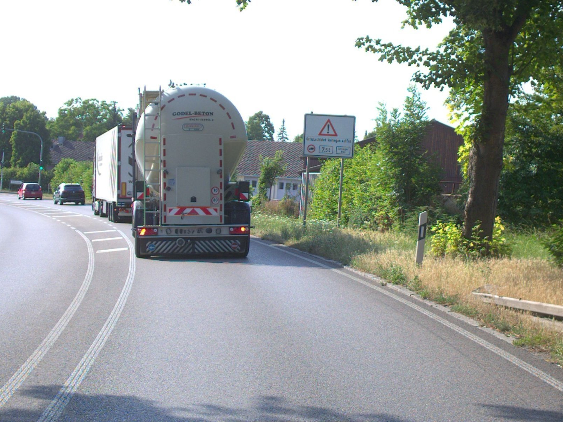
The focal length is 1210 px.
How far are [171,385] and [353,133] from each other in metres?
26.3

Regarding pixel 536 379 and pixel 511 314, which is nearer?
pixel 536 379

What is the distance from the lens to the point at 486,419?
8.16 meters

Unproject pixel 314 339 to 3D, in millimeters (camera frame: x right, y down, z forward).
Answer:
(338, 1325, 12480)

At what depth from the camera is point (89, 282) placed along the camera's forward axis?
19659 mm

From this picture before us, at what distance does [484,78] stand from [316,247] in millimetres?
9592

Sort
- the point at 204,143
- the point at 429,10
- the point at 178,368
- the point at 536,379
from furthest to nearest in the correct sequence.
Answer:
the point at 204,143 > the point at 429,10 > the point at 178,368 > the point at 536,379

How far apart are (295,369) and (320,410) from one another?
1.92 metres

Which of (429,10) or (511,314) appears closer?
(511,314)

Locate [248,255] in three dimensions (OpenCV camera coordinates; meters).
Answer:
(-0.72, 0.95, 26.28)

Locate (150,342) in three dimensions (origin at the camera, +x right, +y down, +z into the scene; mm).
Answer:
(-1296, 1298, 11962)

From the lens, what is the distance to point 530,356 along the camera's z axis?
11.3 m

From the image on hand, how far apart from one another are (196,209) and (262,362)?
1522 cm

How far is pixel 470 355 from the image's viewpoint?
37.5 feet

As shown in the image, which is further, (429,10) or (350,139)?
(350,139)

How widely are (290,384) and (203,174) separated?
16.5m

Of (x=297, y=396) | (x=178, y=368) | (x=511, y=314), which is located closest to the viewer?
(x=297, y=396)

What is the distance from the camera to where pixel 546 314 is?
43.8ft

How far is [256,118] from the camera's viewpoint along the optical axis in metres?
26.6

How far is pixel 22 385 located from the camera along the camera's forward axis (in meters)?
9.36

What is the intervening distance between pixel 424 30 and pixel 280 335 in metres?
13.2

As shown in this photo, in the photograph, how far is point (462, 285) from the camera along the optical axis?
16.8 metres

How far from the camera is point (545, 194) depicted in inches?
1275
